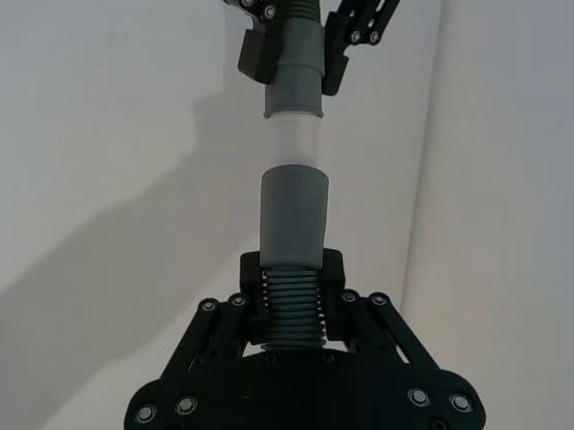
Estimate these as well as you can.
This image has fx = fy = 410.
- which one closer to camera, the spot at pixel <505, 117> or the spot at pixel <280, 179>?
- the spot at pixel <280, 179>
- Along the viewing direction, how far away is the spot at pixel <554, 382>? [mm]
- The camera is 345 mm from the spot at pixel <554, 382>.
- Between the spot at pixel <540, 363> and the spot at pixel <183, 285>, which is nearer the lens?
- It's the spot at pixel <183, 285>.
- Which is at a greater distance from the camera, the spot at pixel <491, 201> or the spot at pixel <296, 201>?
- The spot at pixel <491, 201>, I'd say.
